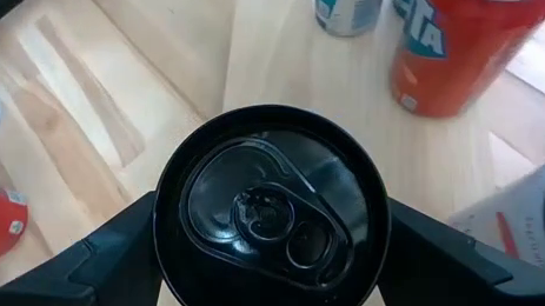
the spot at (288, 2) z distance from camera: 34.1 centimetres.
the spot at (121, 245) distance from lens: 7.1 centimetres.
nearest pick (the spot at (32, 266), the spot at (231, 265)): The spot at (231, 265).
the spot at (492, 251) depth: 7.4 centimetres.
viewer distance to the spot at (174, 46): 39.6 centimetres.
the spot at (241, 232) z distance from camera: 8.9 centimetres.
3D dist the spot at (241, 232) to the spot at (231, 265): 0.8 centimetres.
